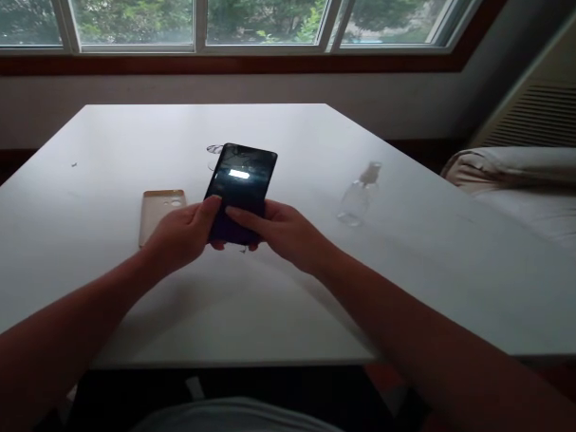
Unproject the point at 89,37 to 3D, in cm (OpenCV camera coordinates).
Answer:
(-364.4, -450.3, 413.4)

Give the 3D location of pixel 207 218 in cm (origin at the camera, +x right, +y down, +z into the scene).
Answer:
(-9.3, 0.7, 35.0)

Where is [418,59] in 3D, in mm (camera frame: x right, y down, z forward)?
(817, -1306, 2002)

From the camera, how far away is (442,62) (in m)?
2.045

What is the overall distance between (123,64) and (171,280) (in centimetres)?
170.7

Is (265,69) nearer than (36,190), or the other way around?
(36,190)

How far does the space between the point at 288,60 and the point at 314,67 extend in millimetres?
217

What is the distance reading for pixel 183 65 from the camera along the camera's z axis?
1405 millimetres

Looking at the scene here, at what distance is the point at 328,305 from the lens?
432 mm

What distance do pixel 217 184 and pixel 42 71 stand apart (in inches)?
71.79

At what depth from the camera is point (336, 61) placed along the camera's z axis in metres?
1.767

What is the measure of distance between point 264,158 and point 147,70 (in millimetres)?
1570

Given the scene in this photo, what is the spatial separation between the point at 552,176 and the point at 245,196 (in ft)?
5.111

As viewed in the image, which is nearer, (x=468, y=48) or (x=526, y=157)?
(x=526, y=157)

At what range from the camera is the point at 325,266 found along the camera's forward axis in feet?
1.191

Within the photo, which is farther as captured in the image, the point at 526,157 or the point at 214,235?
the point at 526,157

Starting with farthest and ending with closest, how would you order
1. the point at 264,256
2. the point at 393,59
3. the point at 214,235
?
1. the point at 393,59
2. the point at 264,256
3. the point at 214,235

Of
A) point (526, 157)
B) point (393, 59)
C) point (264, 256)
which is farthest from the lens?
point (393, 59)

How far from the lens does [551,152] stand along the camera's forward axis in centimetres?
150.8

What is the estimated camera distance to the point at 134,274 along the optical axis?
0.987ft

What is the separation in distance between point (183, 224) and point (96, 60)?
171.8 centimetres

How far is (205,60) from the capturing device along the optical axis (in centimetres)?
143.5

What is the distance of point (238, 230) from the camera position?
37.9cm
